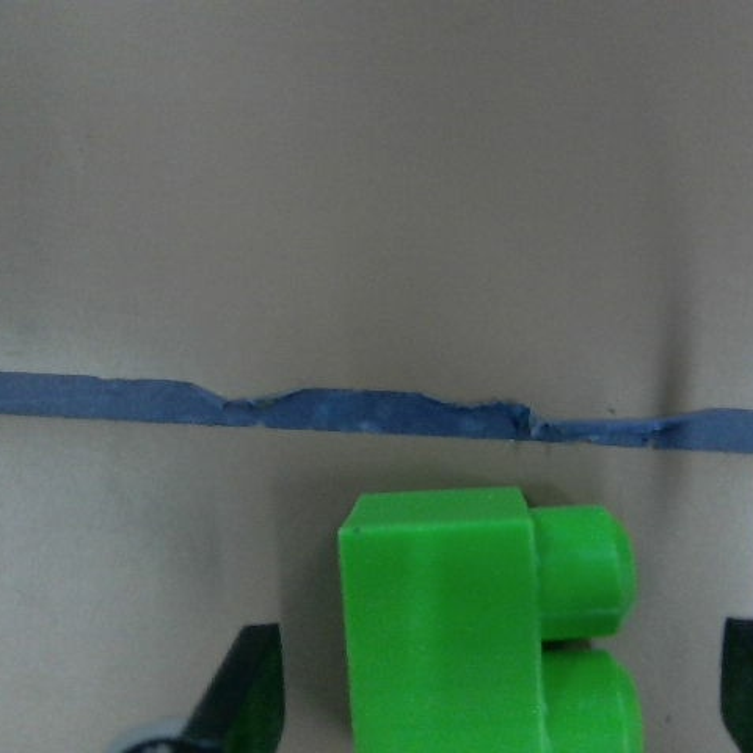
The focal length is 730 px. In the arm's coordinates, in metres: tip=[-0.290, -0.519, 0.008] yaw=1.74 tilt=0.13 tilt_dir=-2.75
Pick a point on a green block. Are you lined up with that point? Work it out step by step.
Green block: pixel (460, 579)
Spot straight below the gripper: (497, 639)
Gap right in the image ≈ -0.008 m
Gap up in the image ≈ 0.018 m
Image right, in the arm's axes = (cos(yaw), sin(yaw)) = (cos(1.74), sin(1.74)) = (-0.168, 0.986)
Image up, in the arm's axes = (-sin(yaw), cos(yaw)) = (-0.986, -0.168)
Move = gap right · image right + gap up · image up = -0.008 · (-0.168, 0.986) + 0.018 · (-0.986, -0.168) = (-0.016, -0.011) m
Target = tip + move = (-0.290, -0.519) + (-0.016, -0.011) = (-0.306, -0.530) m
Distance to move = √((-0.016)² + (-0.011)²) = 0.019 m
Lined up (within 0.02 m)? 0.019 < 0.02, so yes
